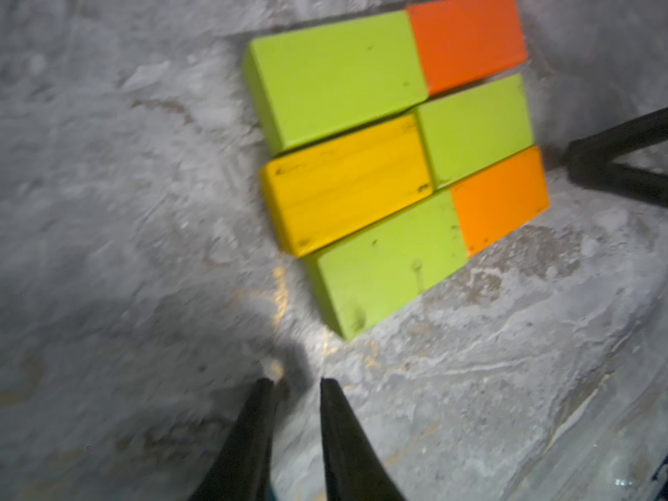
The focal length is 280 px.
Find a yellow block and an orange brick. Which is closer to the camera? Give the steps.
Yellow block: at (335, 186), depth ≈ 9.2 cm
Orange brick: at (502, 195), depth ≈ 11.7 cm
Comparison: 9.2 < 11.7
Answer: yellow block
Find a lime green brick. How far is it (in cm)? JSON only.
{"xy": [330, 77], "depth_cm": 9.1}
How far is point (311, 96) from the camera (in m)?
0.088
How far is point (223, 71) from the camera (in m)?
0.090
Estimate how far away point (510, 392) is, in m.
0.143
